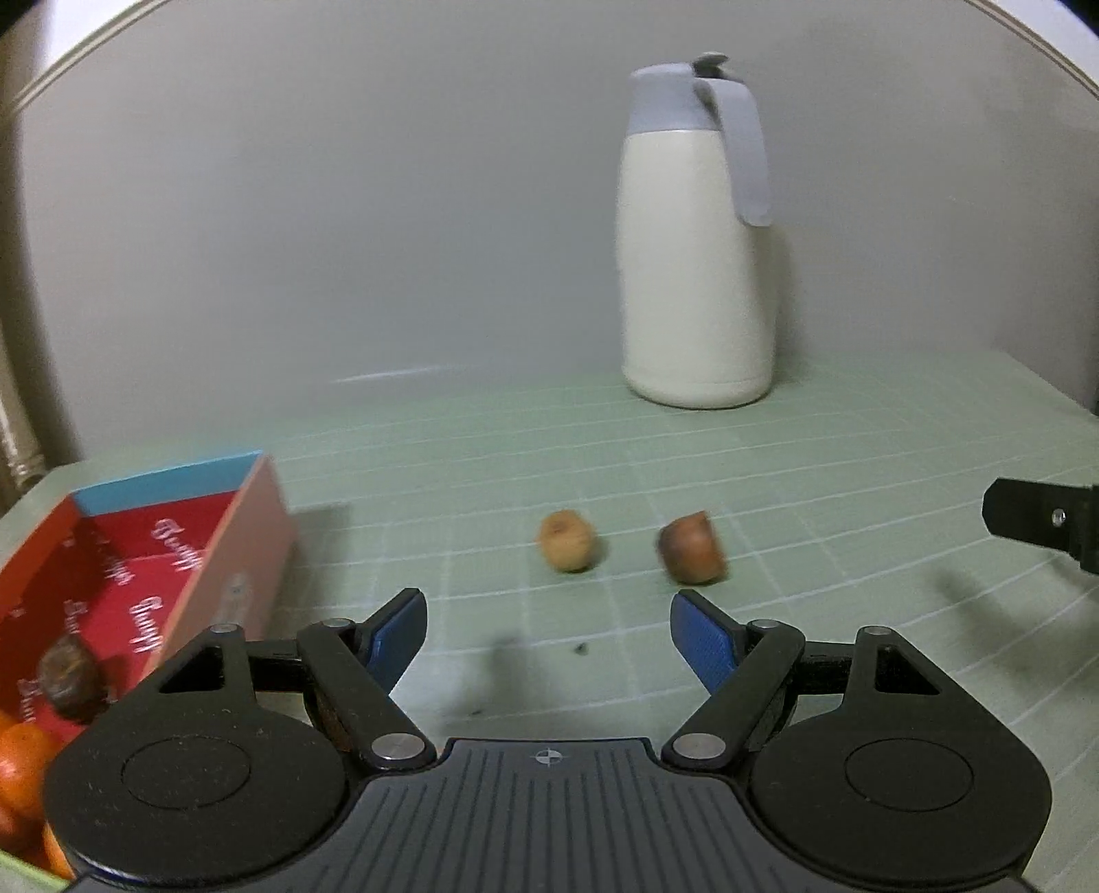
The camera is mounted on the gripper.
Q1. Ignore everything else; how wide is the reddish-brown fruit seen at (688, 547)?
A1. 1.0 inches.

Q2. Need depth of the reddish-brown fruit seen at (688, 547) from the camera.
A2. 8.0 inches.

